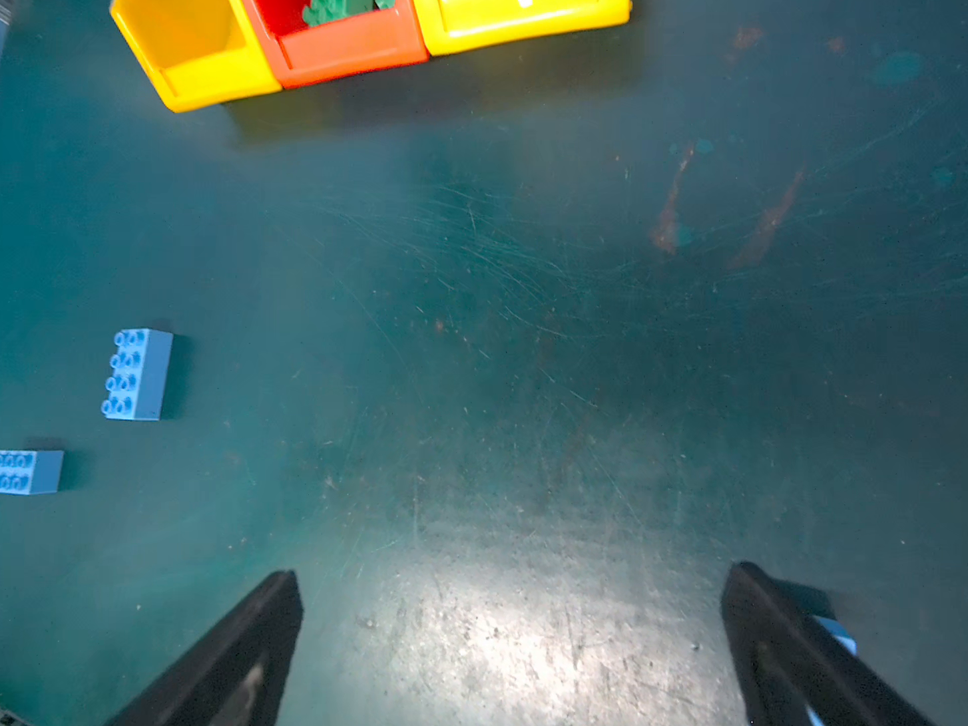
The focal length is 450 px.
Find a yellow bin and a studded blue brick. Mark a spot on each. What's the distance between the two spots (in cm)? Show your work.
Yellow bin: pixel (477, 9), depth: about 25.1 cm
Studded blue brick: pixel (140, 361), depth: about 33.3 cm
Offset in the image plane: about 31.6 cm
Depth offset = 33.3 - 25.1 = 8.2 cm
Straight-line distance = sqrt(offset in the image plane^2 + depth offset^2) = sqrt(31.6^2 + 8.2^2) = 32.6 cm
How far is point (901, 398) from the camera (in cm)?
18.6
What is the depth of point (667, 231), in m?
0.231
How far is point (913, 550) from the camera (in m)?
0.176
